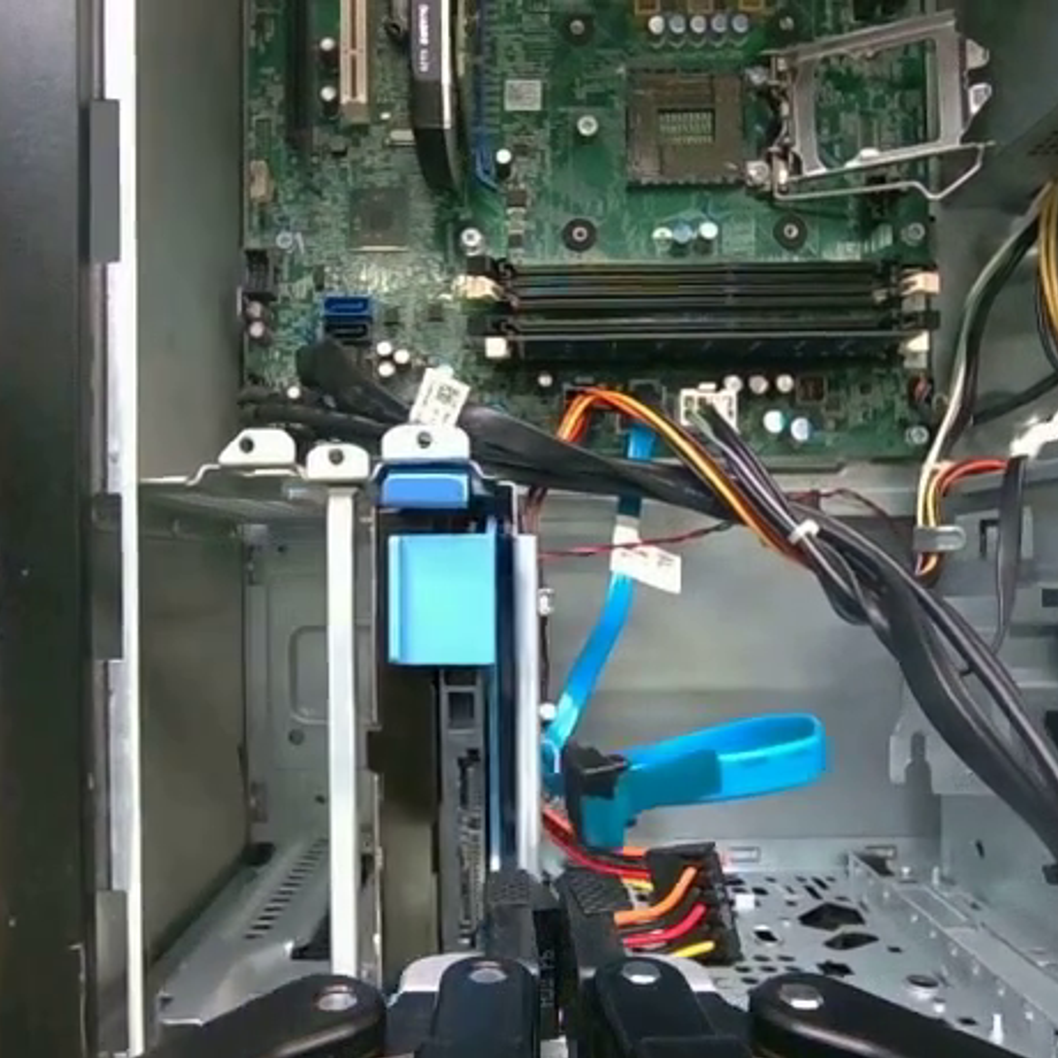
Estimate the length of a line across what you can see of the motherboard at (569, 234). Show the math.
True span ~ 24.3 cm
Opposite edges: (244, 234), (930, 234)
Apparent span = 930 - 244 = 686 px
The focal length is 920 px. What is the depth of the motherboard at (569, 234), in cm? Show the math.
Depth = focal length * true span / apparent span = 920 * 24.3 / 686 = 32.6 cm
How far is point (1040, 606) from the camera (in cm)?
32.4
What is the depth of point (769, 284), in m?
0.316
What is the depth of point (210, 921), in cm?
24.7
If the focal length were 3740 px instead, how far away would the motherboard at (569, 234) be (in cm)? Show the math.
Depth = focal length * true span / apparent span = 3740 * 24.3 / 686 = 132.5 cm
